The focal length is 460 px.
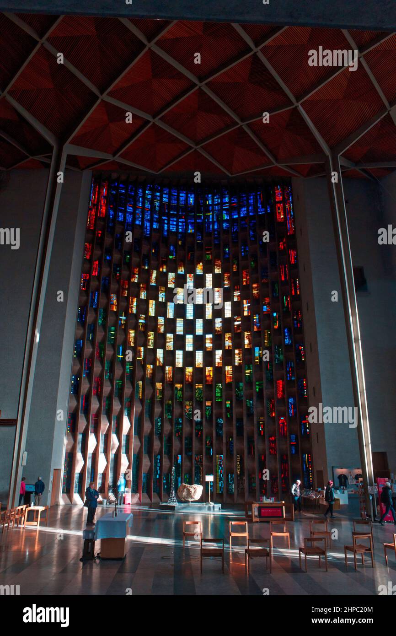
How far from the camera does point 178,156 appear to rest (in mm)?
22297

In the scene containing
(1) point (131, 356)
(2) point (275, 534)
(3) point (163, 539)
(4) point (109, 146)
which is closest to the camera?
(2) point (275, 534)

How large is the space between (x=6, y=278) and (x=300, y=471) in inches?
685

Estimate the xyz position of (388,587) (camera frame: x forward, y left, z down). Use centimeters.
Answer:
(659, -275, 388)

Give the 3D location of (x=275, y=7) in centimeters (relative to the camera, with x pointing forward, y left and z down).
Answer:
(456, -78, -310)

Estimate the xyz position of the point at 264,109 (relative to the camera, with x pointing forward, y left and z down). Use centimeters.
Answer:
(1866, -272, -851)

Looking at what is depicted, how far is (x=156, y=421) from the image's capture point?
2544 centimetres

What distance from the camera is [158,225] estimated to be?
2878cm

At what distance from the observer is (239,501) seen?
23.9m

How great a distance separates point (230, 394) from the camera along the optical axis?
25953 mm

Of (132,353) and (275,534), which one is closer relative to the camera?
(275,534)

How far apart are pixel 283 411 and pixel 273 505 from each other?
967 centimetres

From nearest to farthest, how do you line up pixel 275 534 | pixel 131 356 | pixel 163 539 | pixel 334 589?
pixel 334 589 → pixel 275 534 → pixel 163 539 → pixel 131 356

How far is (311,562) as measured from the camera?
27.7ft

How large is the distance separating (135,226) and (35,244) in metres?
6.97

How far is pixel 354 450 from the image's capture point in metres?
20.8

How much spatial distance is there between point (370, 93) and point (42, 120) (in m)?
12.9

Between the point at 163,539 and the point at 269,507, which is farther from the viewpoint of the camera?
the point at 269,507

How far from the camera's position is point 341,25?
475 cm

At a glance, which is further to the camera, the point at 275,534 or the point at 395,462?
the point at 395,462

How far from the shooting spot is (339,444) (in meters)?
20.8

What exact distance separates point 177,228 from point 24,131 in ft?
37.4

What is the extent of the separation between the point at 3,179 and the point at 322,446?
20943 millimetres
